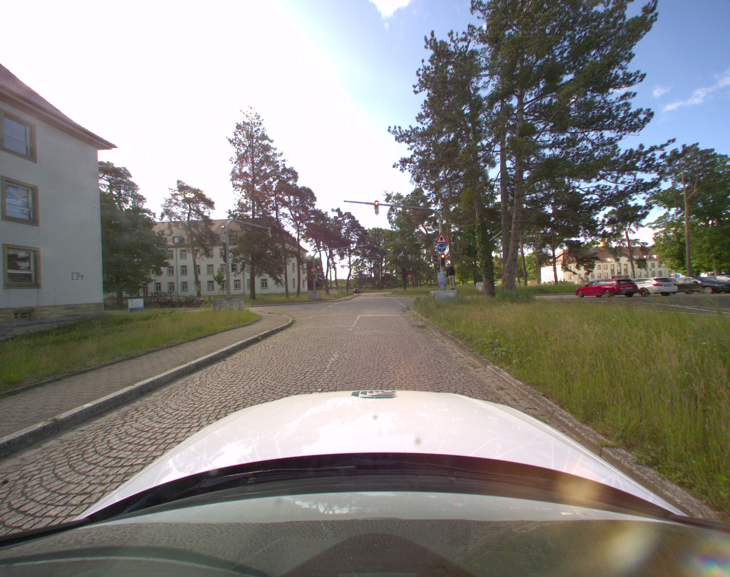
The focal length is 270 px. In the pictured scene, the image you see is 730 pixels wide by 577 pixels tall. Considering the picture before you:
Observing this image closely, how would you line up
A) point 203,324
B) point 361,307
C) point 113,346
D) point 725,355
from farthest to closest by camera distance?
point 361,307, point 203,324, point 113,346, point 725,355

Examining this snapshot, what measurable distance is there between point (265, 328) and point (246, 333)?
4.19 feet

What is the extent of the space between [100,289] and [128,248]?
12.7 m

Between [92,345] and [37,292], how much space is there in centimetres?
1451

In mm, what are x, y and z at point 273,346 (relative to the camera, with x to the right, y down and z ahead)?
(-2773, 1668, 7813)

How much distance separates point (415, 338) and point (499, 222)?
59.8ft

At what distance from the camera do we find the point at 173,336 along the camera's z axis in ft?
27.0

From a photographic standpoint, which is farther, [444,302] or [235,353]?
[444,302]

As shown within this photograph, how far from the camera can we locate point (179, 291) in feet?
195

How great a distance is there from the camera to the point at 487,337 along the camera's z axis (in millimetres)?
6378

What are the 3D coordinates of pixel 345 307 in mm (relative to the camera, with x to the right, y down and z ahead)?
(-1905, 1591, 21074)

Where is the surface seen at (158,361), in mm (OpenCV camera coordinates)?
(-4691, 1622, 6067)

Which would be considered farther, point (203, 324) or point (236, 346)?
point (203, 324)

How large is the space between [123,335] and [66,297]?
45.4 feet

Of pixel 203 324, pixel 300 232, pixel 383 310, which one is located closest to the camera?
pixel 203 324

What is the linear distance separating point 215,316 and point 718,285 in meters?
34.5

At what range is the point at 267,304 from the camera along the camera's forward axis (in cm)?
3005

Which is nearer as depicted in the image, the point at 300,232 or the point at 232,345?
the point at 232,345

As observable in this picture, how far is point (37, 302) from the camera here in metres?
15.3

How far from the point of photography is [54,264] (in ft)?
52.8

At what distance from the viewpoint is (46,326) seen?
51.2 ft

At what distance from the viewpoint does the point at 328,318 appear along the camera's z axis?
47.2ft

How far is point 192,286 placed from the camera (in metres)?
59.3
